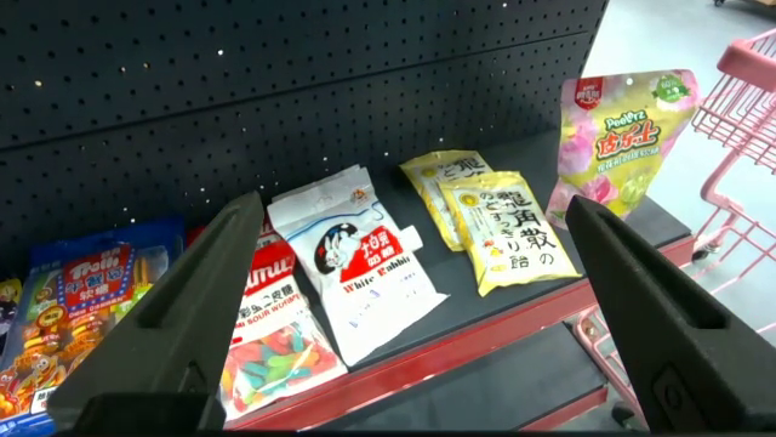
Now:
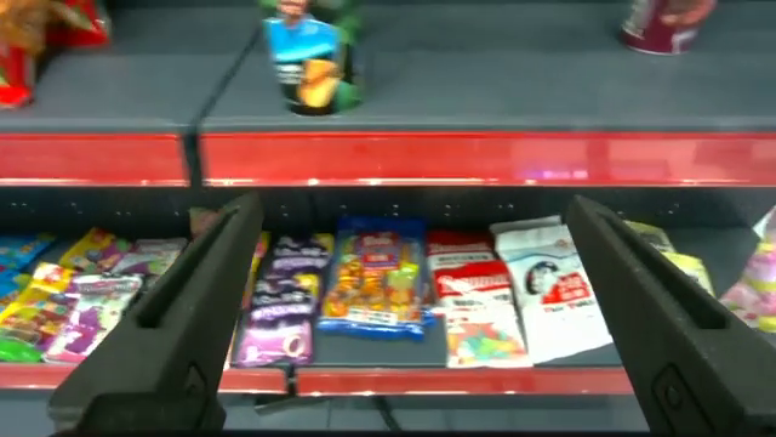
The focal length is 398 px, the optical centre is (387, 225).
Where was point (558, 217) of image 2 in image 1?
[356, 167]
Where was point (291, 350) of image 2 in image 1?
out of view
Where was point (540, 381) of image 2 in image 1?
[366, 387]
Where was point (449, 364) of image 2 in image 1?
[228, 417]
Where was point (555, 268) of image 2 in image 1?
[354, 229]
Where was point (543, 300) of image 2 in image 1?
[343, 276]
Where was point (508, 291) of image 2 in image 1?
[291, 280]
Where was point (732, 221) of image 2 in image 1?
[541, 125]
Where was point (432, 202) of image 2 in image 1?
[176, 189]
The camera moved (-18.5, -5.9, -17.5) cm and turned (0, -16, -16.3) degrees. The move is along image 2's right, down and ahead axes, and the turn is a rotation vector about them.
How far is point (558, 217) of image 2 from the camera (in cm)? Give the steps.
Same point in image 1: (356, 167)
Lens distortion: small
With the camera's turn undone = (356, 167) rotated by (0, 16, 16.3) degrees = (485, 175)
Disparity in x = 485 - 558 = -73 px
Pixels from centre = 485 - 387 = 98 px
Depth = (focal length * move right - pixels from centre * move ahead) / disparity = (398 * (-18.5) - 98 * (-17.5)) / (-73) = (-7363 - (-1715)) / (-73) = -5648 / (-73) = 77.4 cm
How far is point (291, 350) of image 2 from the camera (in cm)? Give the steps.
Same point in image 1: out of view, so can't triangulate
Estimated depth ~ 59.5 cm
